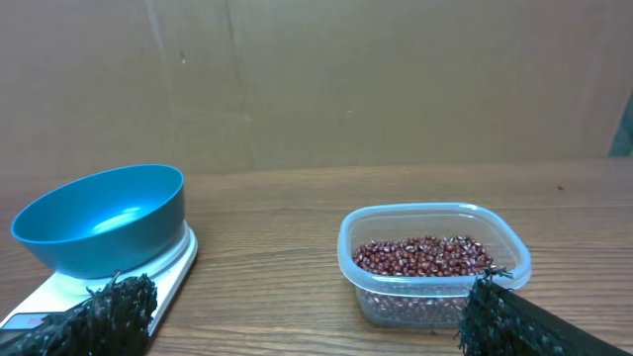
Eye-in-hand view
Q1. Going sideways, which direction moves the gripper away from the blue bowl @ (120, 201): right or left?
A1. right

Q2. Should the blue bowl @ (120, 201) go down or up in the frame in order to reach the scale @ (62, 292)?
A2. down

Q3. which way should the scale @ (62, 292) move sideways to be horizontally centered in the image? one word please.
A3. right

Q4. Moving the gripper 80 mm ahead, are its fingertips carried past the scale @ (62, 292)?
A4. no

